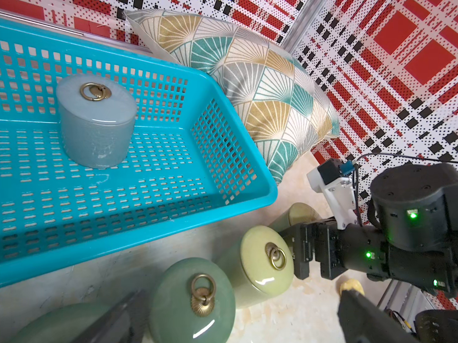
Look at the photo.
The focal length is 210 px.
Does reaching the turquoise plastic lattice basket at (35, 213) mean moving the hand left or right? Left
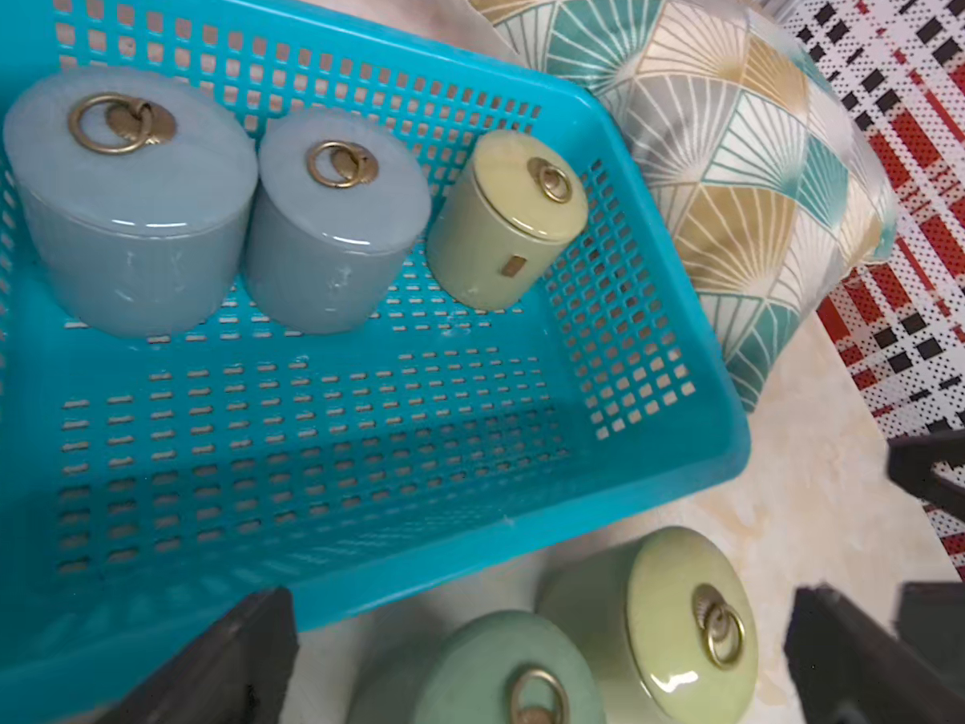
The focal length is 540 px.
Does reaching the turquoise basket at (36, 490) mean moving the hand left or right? Left
